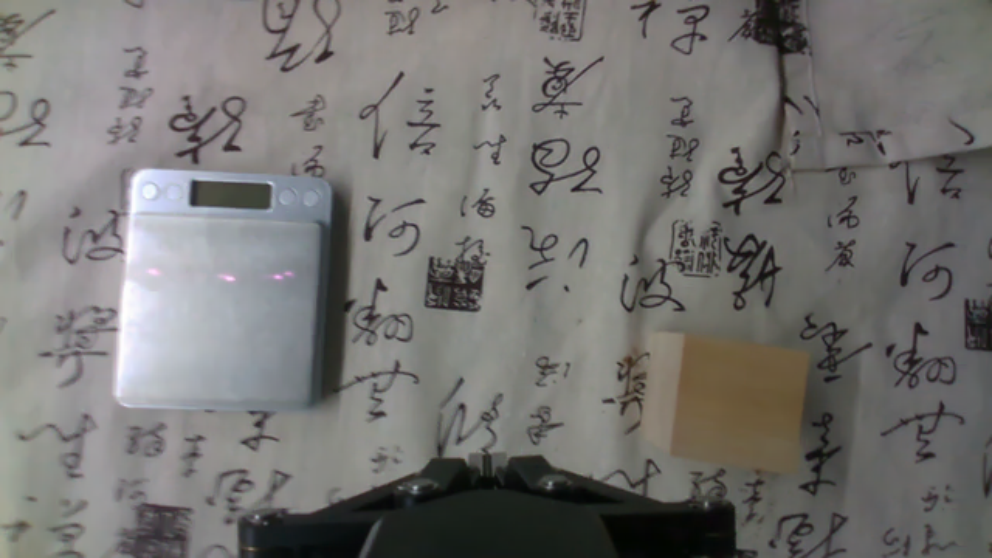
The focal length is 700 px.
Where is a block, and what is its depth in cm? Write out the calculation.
Pixel: (724, 389)
Edges: (645, 391), (801, 413)
Size in the image = √((801 − 645)² + (413 − 391)²) = 158 px
Physical size ≈ 7.4 cm
Distance from the camera = focal length × physical size / size in the image = 700 × 7.4 / 158 = 32.8 cm
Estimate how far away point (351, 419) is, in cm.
37.5
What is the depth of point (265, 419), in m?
0.374
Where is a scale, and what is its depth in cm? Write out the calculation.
Pixel: (228, 231)
Edges: (217, 408), (230, 174)
Size in the image = √((230 − 217)² + (408 − 174)²) = 234 px
Physical size ≈ 12.3 cm
Distance from the camera = focal length × physical size / size in the image = 700 × 12.3 / 234 = 36.8 cm
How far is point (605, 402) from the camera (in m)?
0.376
